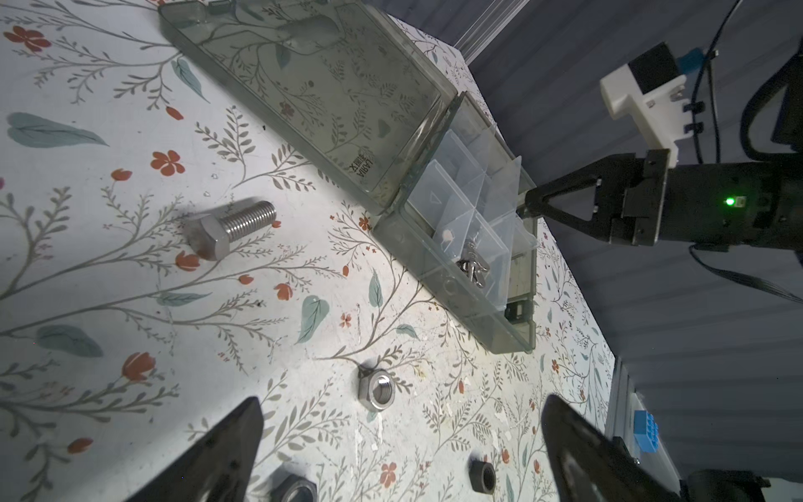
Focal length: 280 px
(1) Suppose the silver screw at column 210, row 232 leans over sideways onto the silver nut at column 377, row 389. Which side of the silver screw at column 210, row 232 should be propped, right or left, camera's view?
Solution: right
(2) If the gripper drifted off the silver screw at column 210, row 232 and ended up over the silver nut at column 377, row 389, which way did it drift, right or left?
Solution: right
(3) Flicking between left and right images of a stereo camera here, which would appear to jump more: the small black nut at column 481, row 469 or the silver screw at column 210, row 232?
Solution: the silver screw
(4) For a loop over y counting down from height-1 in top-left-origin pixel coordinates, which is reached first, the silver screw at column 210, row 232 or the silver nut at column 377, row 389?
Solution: the silver nut
